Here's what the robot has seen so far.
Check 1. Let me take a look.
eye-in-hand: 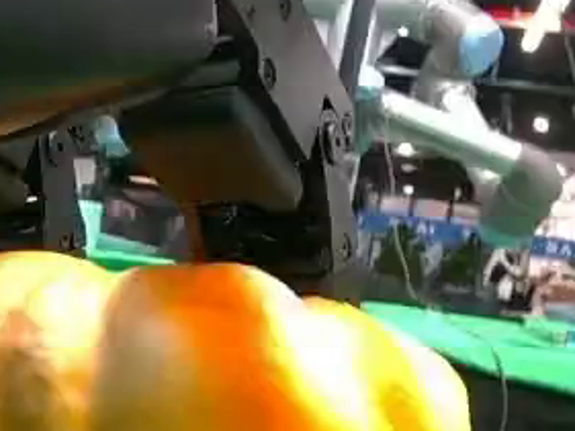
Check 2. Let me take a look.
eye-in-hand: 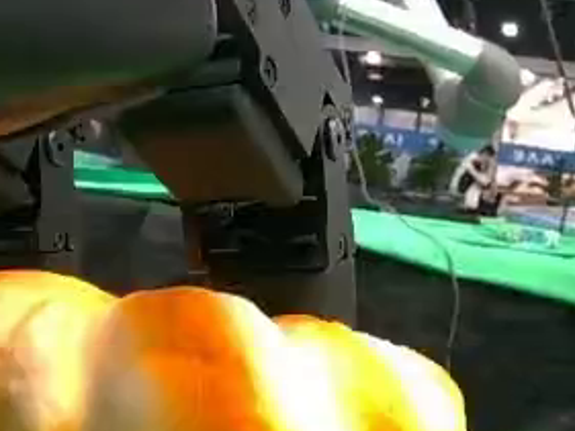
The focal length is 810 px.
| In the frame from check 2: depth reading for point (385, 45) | 5.1 feet. |
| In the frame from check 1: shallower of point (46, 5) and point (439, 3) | Point (46, 5). |
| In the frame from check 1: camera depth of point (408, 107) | 5.1 feet. |
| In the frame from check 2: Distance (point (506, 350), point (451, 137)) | 2.8 feet. |
